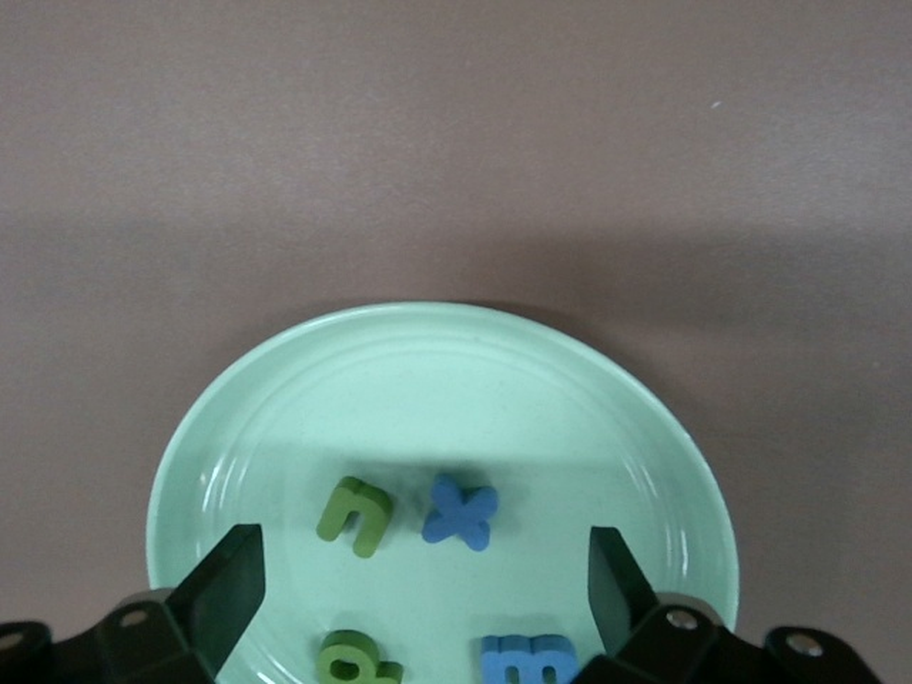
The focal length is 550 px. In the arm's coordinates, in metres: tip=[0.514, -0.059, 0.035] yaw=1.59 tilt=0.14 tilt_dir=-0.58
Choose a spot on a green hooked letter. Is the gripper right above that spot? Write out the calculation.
Green hooked letter: pixel (374, 516)
Going straight down, the gripper lands at: (438, 506)
Offset right in the image ≈ -0.023 m
Offset up in the image ≈ -0.005 m
Image right, in the arm's axes = (cos(yaw), sin(yaw)) = (cos(1.59), sin(1.59)) = (-0.019, 1.000)
Image up, in the arm's axes = (-sin(yaw), cos(yaw)) = (-1.000, -0.019)
Move = offset right · image right + offset up · image up = -0.023 · (-0.019, 1.000) + (-0.005) · (-1.000, -0.019) = (0.005, -0.023) m
Goal = tip + move = (0.514, -0.059) + (0.005, -0.023) = (0.519, -0.082) m
Length of the move = √(0.005² + (-0.023)²) = 0.024 m
Lined up (within 0.02 m)? 0.024 ≥ 0.02, so no
